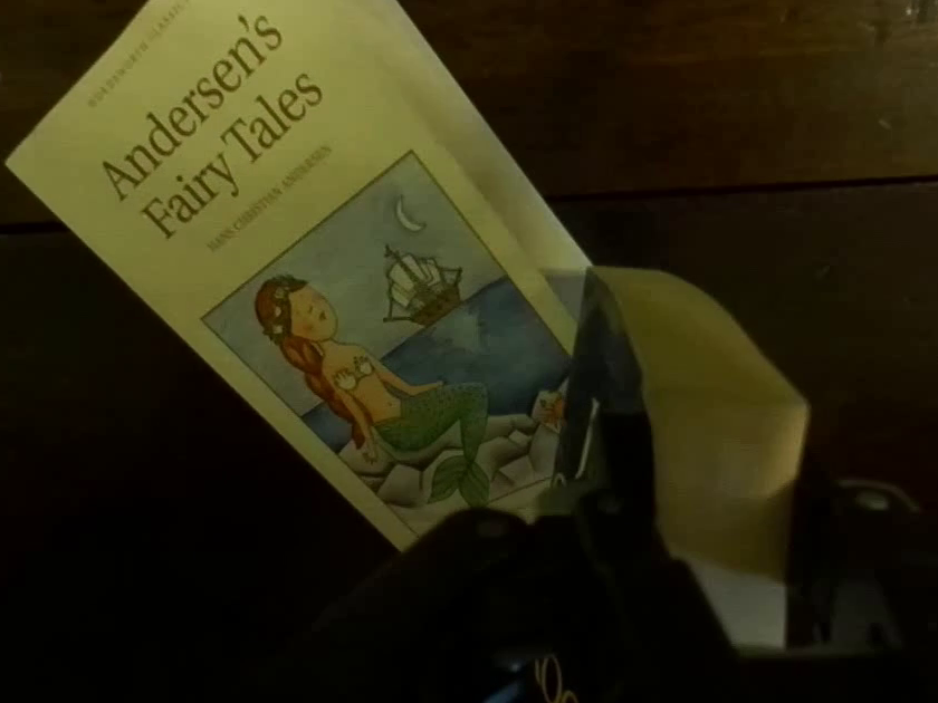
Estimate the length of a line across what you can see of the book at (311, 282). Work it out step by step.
Actual span ≈ 12.8 cm
Edges: (220, 375), (477, 114)
Span in pixels = sqrt((477 - 220)^2 + (375 - 114)^2) = 366 px
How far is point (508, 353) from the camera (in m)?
0.274
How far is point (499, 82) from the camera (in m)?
0.259
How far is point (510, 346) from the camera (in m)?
0.273
